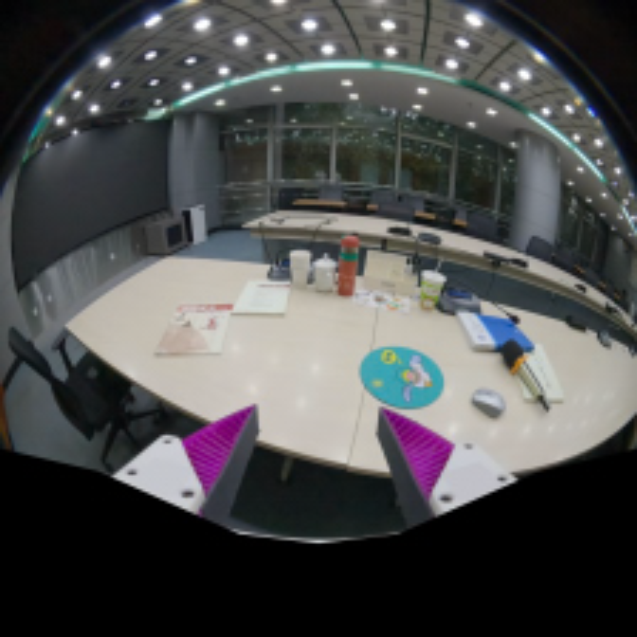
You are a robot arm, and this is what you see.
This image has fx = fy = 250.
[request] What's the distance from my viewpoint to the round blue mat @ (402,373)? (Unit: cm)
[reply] Maybe 58.6cm.
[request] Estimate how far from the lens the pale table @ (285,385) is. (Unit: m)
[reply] 0.552m or so.
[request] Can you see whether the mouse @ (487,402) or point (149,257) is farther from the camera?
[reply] Farther: point (149,257)
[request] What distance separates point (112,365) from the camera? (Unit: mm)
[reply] I'd estimate 541mm.
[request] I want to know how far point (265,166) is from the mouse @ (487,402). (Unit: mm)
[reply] About 5780mm, straight-line.
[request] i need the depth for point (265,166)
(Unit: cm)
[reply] I'd say 472.0cm.
